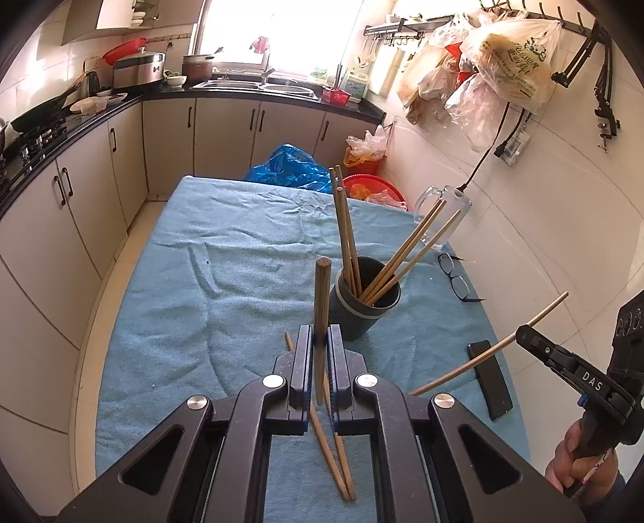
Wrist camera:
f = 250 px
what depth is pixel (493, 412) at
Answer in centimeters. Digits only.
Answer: 30.0
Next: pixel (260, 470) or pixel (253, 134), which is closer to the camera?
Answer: pixel (260, 470)
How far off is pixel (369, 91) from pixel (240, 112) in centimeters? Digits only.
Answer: 91.3
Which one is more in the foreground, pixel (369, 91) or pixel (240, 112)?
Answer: pixel (240, 112)
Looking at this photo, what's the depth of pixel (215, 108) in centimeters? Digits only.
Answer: 105.4
